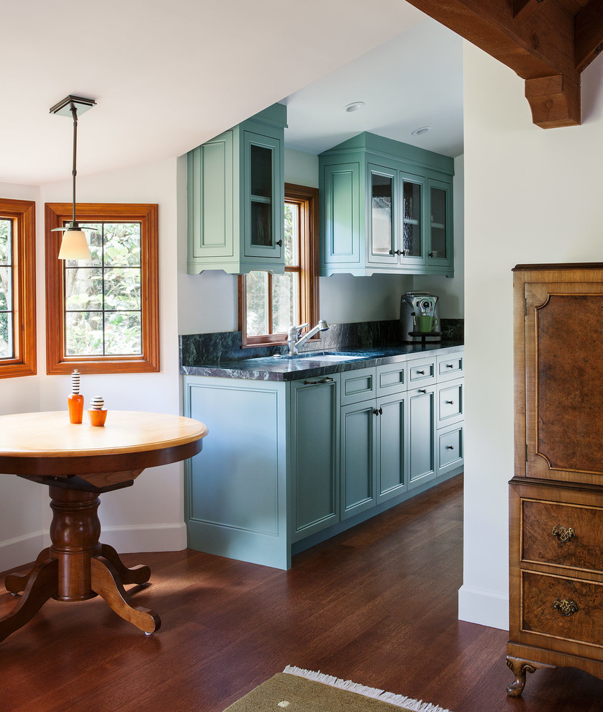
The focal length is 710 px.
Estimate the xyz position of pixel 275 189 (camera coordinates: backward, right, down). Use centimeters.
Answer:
(-401, -14, -94)

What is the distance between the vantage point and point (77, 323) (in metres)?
3.82

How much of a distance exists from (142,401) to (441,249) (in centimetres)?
314

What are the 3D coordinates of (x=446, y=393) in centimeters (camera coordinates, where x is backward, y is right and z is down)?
(-526, 107, 27)

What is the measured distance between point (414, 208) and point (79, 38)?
11.4 feet

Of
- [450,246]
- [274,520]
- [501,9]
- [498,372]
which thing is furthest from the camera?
[450,246]

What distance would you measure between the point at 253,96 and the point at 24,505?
2.36 m

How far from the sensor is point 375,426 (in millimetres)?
4359

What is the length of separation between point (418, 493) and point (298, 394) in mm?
1793

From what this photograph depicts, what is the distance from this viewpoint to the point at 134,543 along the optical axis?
3.86 metres

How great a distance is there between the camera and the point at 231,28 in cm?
270

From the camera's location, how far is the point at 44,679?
2566 mm

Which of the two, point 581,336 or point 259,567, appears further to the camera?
point 259,567

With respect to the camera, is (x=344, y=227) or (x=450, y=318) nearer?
(x=344, y=227)

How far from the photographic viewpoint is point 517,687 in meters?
2.44

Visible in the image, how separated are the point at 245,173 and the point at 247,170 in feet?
0.07

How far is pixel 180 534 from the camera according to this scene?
391cm

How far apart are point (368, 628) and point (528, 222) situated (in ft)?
5.88

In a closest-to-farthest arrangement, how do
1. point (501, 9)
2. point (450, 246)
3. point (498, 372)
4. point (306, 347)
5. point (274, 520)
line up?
1. point (501, 9)
2. point (498, 372)
3. point (274, 520)
4. point (306, 347)
5. point (450, 246)

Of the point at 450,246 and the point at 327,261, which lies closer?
the point at 327,261

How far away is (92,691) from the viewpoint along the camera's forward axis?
97.6 inches

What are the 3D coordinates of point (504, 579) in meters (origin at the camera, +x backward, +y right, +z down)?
(-2.99, 0.85, 0.94)

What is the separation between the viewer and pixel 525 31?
7.21 feet
